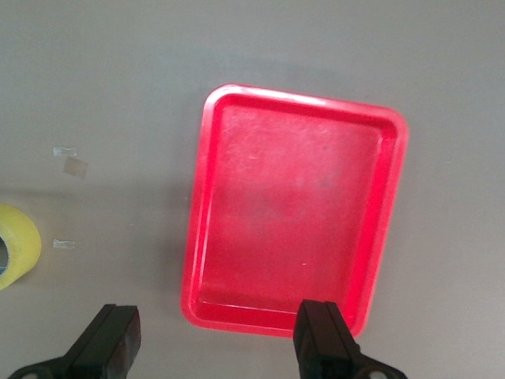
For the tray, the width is 10.5 inches.
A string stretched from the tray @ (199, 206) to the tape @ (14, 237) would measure 9.4 inches.
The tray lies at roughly 18.4 inches from the camera.
